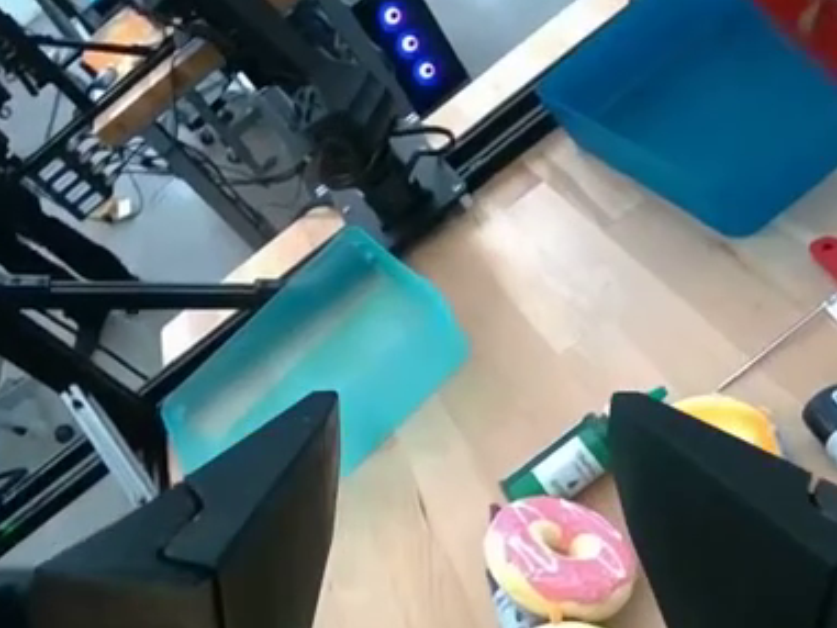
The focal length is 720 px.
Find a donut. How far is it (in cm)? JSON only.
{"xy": [559, 556], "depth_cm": 37.9}
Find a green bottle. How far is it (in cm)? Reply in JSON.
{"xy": [567, 466], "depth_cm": 44.2}
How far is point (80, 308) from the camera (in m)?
0.670
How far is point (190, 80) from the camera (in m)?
1.820
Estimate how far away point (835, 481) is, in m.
0.380
